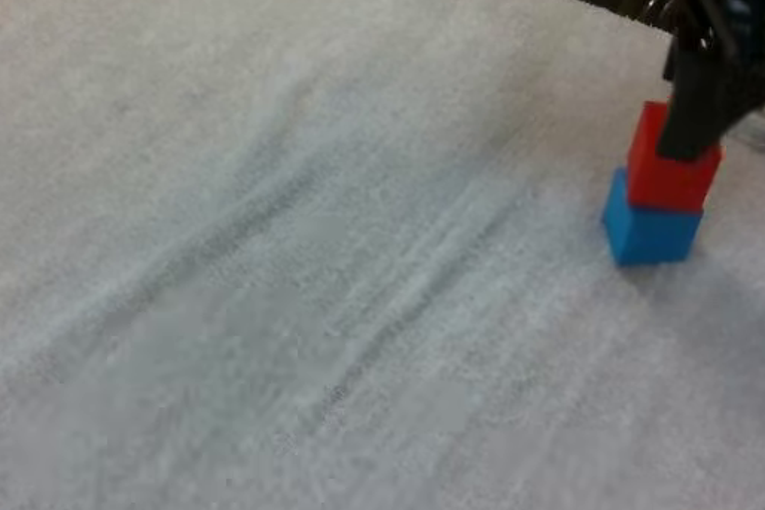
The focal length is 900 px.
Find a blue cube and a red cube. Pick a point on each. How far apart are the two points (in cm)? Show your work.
Blue cube: at (648, 237), depth ≈ 48.5 cm
Red cube: at (664, 185), depth ≈ 45.9 cm
Gap across the image ≈ 2.4 cm
Depth gap = 48.5 - 45.9 = 2.6 cm
Straight-line distance = √(gap across the image² + depth gap²) = √(2.4² + 2.6²) = 3.5 cm
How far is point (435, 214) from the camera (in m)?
0.518
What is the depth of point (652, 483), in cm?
41.5
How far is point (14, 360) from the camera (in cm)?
45.5
